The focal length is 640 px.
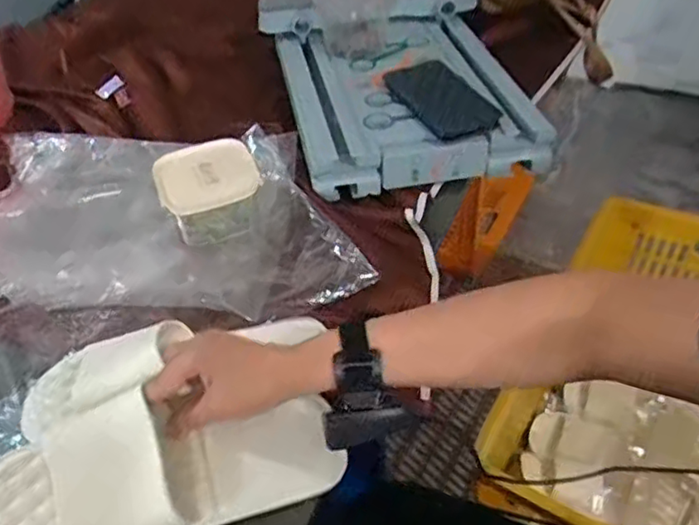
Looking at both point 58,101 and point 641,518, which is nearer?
point 58,101

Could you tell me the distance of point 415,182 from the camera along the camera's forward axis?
0.811 m

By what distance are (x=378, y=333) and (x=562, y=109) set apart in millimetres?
2312

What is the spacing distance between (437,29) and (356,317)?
644 millimetres

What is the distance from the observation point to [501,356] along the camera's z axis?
0.449 m

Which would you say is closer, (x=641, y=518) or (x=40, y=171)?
(x=40, y=171)

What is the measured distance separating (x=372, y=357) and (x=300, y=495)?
131mm

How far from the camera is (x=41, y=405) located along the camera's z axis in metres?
0.543

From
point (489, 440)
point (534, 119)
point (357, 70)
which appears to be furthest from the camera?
point (489, 440)

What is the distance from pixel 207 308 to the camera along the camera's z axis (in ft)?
2.177

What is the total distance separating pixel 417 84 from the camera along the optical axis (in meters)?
0.879

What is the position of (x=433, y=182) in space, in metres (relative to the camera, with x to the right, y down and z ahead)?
(0.106, -0.101, 0.813)

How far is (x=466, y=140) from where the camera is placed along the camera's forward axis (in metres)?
0.795

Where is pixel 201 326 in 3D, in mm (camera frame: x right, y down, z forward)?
(-151, 65, 642)

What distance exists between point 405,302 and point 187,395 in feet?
0.806

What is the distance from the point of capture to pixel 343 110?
33.66 inches

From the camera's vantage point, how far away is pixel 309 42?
103.5 centimetres

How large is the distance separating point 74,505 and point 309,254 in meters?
0.360

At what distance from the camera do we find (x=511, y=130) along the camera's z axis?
0.826m

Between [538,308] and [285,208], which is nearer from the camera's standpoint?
[538,308]

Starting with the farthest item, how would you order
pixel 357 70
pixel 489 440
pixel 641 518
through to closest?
pixel 489 440, pixel 641 518, pixel 357 70

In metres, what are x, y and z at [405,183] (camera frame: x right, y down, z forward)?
(0.070, -0.099, 0.811)
